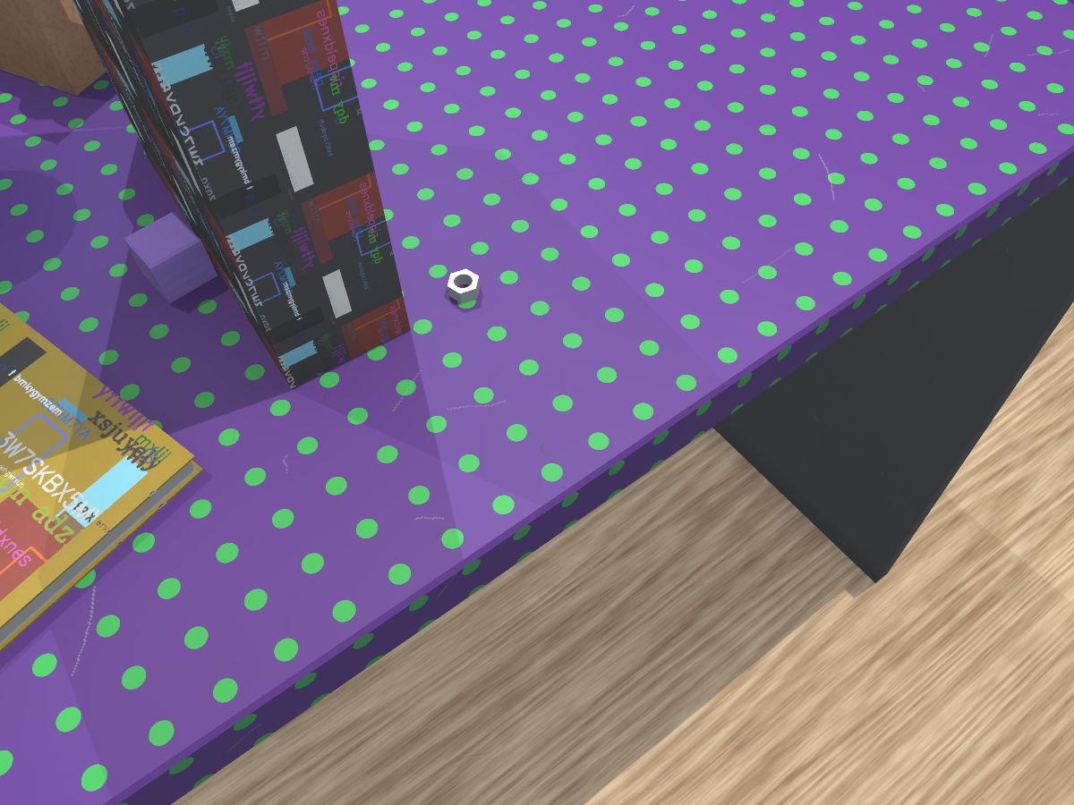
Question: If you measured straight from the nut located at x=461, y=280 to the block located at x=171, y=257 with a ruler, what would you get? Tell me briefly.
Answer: Around 12.5 cm, point to point.

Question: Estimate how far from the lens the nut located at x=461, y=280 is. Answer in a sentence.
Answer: I'd estimate 41.1 cm.

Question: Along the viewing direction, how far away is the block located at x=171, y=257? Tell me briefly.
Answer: About 39.5 cm from the camera.

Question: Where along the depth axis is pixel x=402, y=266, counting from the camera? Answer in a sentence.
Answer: It's roughly 42.1 cm from the lens.

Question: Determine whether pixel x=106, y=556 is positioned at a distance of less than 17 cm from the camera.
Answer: No.

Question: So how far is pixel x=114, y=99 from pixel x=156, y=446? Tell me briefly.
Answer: ~24.5 cm

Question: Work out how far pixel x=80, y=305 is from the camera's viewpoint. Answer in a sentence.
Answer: It's roughly 41.3 cm from the lens.

